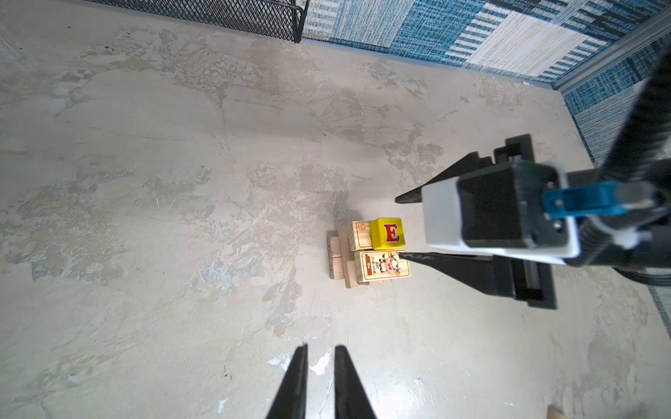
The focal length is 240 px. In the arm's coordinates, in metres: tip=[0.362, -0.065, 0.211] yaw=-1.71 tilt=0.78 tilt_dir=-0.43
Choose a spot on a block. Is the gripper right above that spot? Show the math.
Block: pixel (388, 237)
Going straight down, the gripper lands at: (272, 295)
Error right in the picture ≈ 0.105 m
Error up in the picture ≈ 0.056 m
Picture right, in the arm's axes = (cos(yaw), sin(yaw)) = (cos(-1.71), sin(-1.71)) = (-0.139, -0.990)
Picture up, in the arm's axes = (-sin(yaw), cos(yaw)) = (0.990, -0.139)
Move = error right × picture right + error up × picture up = 0.105 × (-0.139, -0.990) + 0.056 × (0.990, -0.139) = (0.041, -0.112) m
Goal = tip + move = (0.362, -0.065) + (0.041, -0.112) = (0.403, -0.177) m
Distance to move = √(0.041² + (-0.112)²) = 0.119 m
Lined up (within 0.02 m)? 0.119 ≥ 0.02, so no
